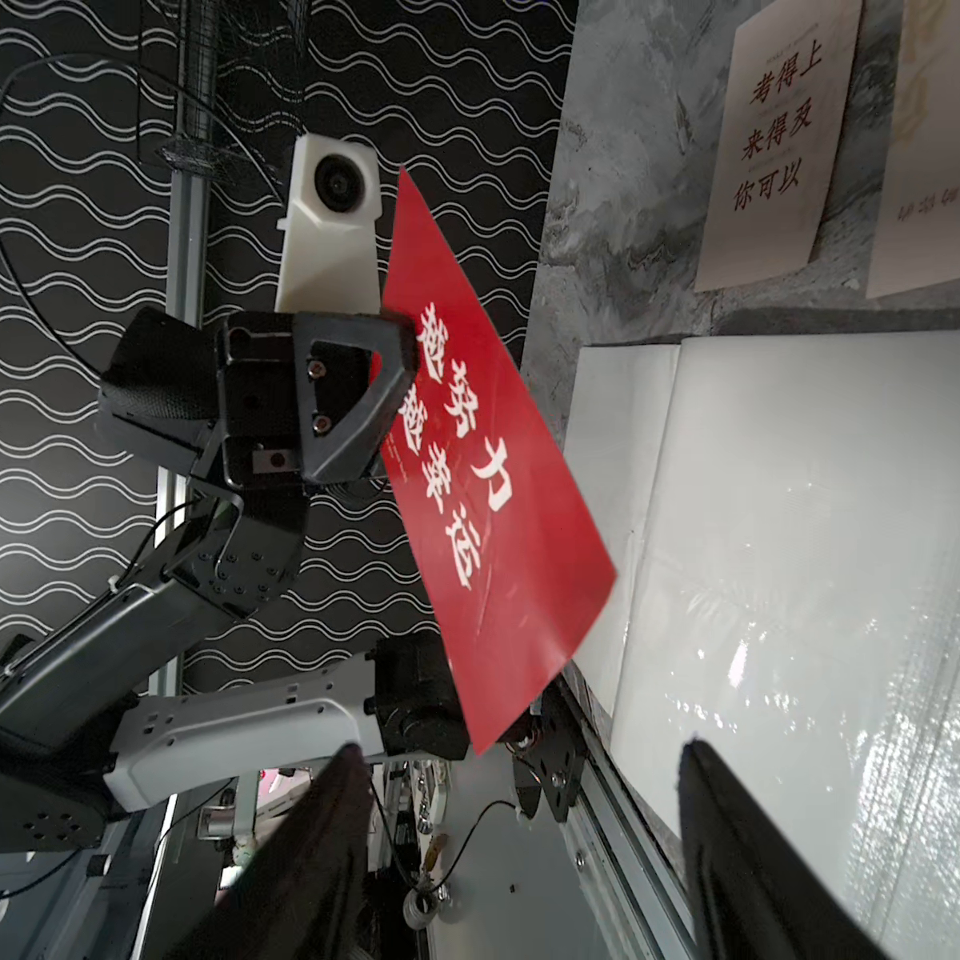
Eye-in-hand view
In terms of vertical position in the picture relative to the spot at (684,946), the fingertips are further up.
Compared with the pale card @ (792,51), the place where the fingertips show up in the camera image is lower.
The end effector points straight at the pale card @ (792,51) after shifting 5.3 in to the right and 5.7 in up.
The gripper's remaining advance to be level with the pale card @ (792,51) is 10.9 in.
